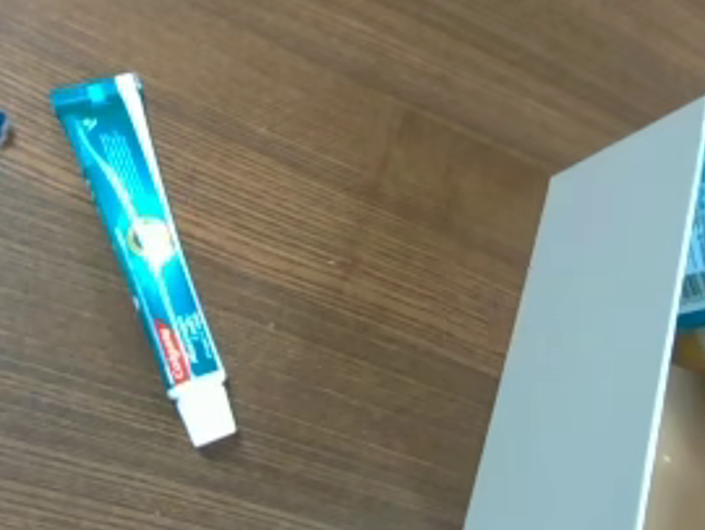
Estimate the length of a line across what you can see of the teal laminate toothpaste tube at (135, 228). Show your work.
Real size ≈ 14.1 cm
Opposite edges: (93, 81), (199, 445)
Size in pixels = √((199 − 93)² + (445 − 81)²) = 379 px
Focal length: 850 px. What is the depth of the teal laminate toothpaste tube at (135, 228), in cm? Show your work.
Depth = focal length × real size ÷ size in pixels = 850 × 14.1 ÷ 379 = 31.6 cm
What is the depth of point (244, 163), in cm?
34.8
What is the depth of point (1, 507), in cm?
28.1
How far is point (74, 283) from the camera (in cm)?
30.9
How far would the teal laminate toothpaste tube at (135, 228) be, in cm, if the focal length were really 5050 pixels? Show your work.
Depth = focal length × real size ÷ size in pixels = 5050 × 14.1 ÷ 379 = 187.9 cm
